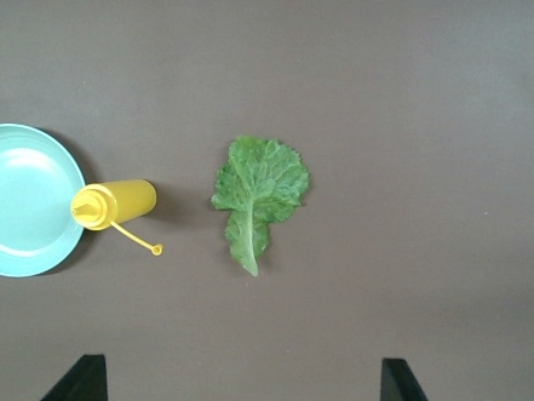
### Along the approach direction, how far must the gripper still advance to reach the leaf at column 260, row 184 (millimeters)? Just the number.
429

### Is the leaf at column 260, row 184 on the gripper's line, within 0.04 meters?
Yes.

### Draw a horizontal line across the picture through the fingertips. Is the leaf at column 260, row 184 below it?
No.

